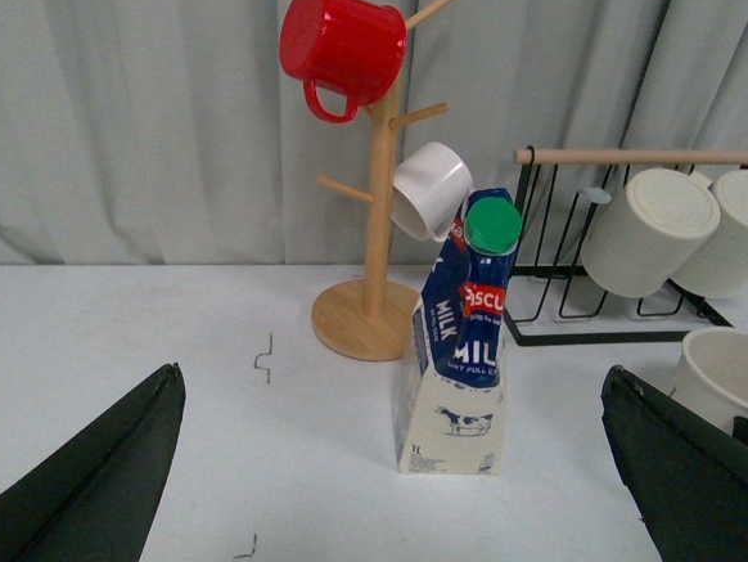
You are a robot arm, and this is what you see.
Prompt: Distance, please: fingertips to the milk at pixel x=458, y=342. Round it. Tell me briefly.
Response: Around 20 centimeters to the milk at pixel x=458, y=342.

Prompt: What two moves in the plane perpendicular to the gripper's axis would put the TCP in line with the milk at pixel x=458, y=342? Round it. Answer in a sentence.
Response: You'd move 6 centimeters right and 12 centimeters down.

